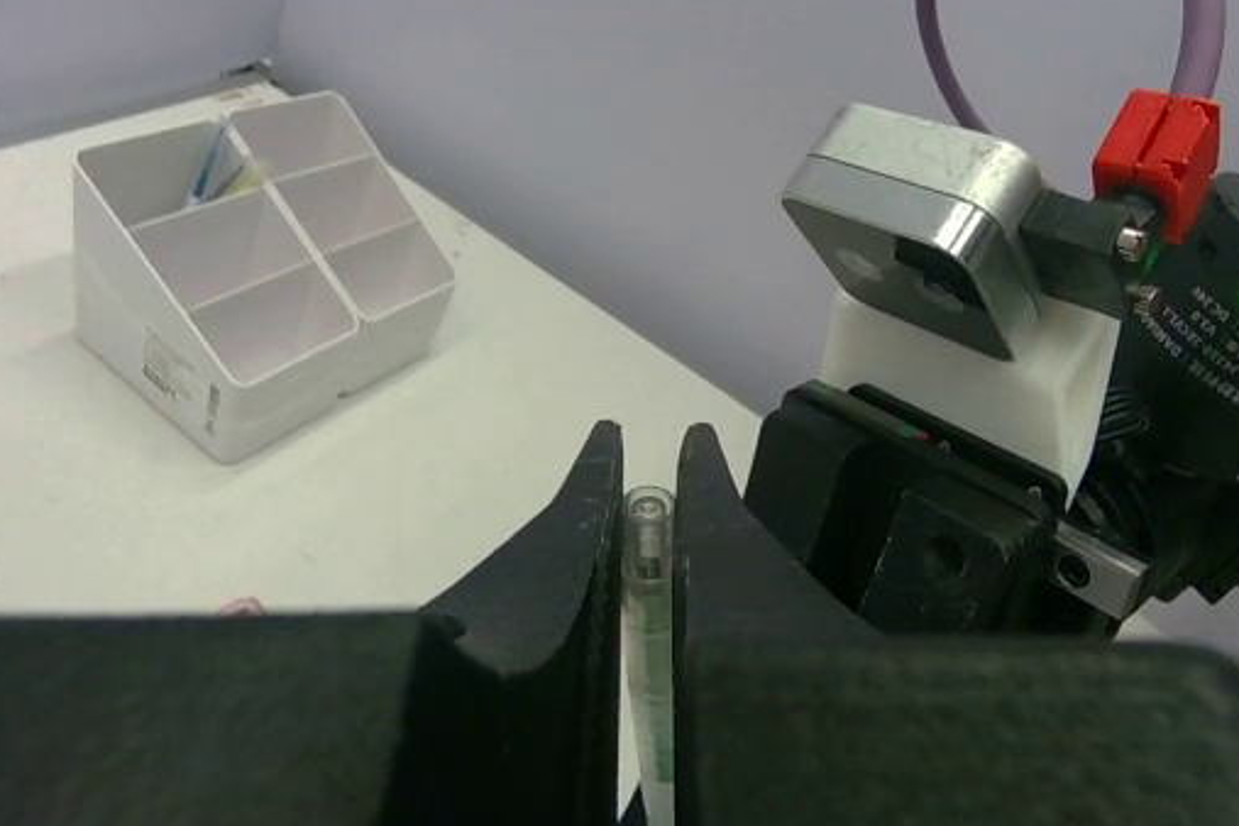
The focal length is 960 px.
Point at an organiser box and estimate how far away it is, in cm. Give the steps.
Position in the image: (250, 311)
Opposite edges: (88, 348), (392, 171)
Size in the image = sqrt((392 - 88)^2 + (348 - 171)^2) = 352 px
Physical size: about 22.0 cm
Distance = focal length * physical size / size in the image = 960 * 22.0 / 352 = 60.0 cm
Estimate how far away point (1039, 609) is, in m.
0.18
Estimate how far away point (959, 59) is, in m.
0.68
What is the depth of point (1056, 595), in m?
0.18
